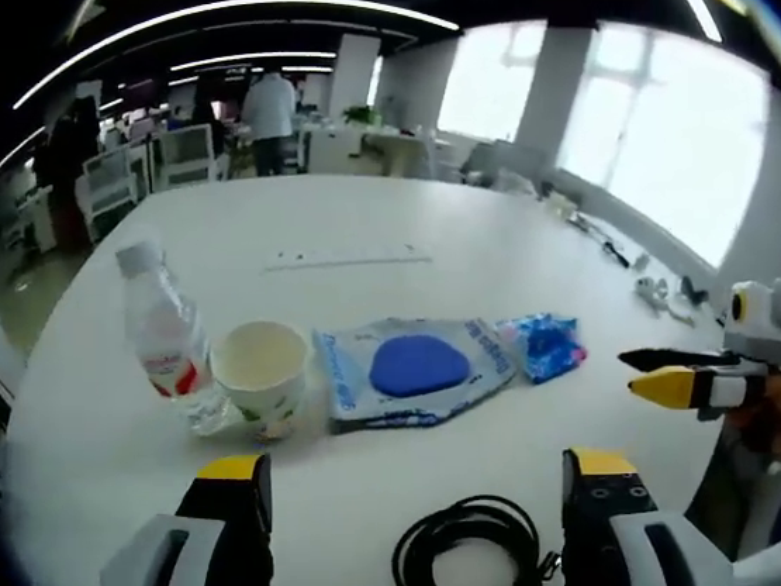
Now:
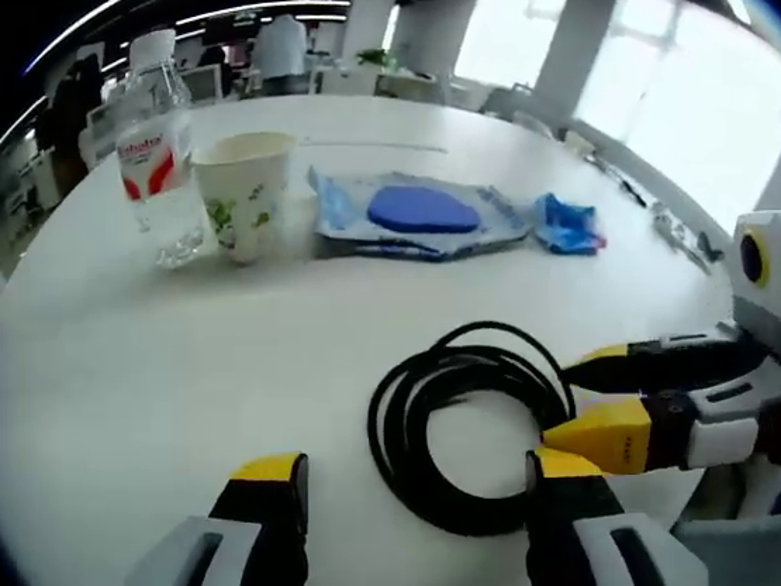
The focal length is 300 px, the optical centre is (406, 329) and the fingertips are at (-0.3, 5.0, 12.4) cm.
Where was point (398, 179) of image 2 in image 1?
[394, 326]
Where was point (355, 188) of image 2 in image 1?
[356, 345]
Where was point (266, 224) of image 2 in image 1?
[290, 416]
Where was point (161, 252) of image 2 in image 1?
[187, 417]
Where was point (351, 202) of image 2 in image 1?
[355, 365]
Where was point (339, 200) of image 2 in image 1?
[345, 366]
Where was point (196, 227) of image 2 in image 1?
[221, 402]
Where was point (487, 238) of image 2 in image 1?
[476, 393]
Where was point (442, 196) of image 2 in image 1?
[435, 343]
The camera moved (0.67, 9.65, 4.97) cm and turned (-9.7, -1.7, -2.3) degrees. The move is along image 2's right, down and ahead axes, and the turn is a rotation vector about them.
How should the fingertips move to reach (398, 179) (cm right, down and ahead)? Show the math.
Same point in image 1: (394, 326)
Lens distortion: too large to triangulate
Estimated depth ≈ 28.5 cm
Right of the camera ≈ -0.8 cm
Down from the camera ≈ -15.7 cm
Offset = (right, down, depth) - fingertips = (-0.8, -15.7, 28.5) - (-0.3, 5.0, 12.4) = (-0.5, -20.7, 16.1) cm
Would the fingertips close on that exact spot? no
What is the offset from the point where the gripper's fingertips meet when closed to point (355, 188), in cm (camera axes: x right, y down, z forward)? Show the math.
Same point in image 1: (356, 345)
Lens distortion: too large to triangulate
Estimated depth ≈ 25.8 cm
Right of the camera ≈ -4.8 cm
Down from the camera ≈ -13.4 cm
Offset = (right, down, depth) - fingertips = (-4.8, -13.4, 25.8) - (-0.3, 5.0, 12.4) = (-4.5, -18.4, 13.4) cm
Would the fingertips close on that exact spot? no
